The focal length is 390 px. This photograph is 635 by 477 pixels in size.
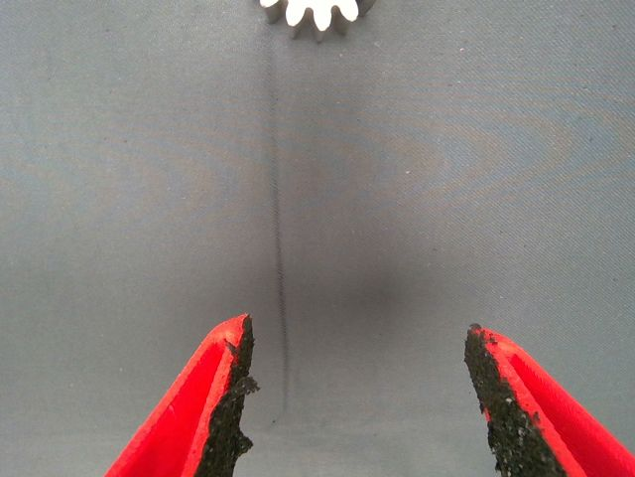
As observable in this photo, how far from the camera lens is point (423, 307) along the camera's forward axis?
206 millimetres

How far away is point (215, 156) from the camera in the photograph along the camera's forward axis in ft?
0.56

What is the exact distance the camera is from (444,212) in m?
0.19

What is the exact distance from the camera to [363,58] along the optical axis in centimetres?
16.2

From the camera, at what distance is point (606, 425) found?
24.3cm

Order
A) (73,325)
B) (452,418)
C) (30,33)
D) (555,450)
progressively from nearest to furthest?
(555,450) < (30,33) < (73,325) < (452,418)

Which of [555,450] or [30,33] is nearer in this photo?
[555,450]

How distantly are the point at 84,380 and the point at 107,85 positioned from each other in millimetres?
154

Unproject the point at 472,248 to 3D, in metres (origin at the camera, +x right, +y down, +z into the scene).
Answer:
(0.075, 0.003, 0.196)

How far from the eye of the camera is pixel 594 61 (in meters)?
0.17

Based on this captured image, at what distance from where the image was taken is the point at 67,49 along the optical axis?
0.15m

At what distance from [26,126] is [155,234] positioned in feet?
0.22

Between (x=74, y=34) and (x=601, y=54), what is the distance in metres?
0.22

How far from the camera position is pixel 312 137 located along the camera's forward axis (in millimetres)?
172

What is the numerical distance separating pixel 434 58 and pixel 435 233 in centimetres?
7.9

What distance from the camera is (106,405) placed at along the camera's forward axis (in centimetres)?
21.7

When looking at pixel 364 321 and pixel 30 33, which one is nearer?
pixel 30 33

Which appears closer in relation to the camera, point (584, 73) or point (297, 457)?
point (584, 73)

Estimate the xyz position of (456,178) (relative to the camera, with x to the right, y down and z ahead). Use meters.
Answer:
(0.063, -0.031, 0.183)

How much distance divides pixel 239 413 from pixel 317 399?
0.15m

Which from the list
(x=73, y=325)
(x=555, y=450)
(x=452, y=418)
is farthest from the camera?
(x=452, y=418)

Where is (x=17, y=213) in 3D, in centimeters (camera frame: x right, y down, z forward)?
(-14.1, -1.4, 17.6)

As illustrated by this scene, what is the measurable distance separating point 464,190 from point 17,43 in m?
0.20
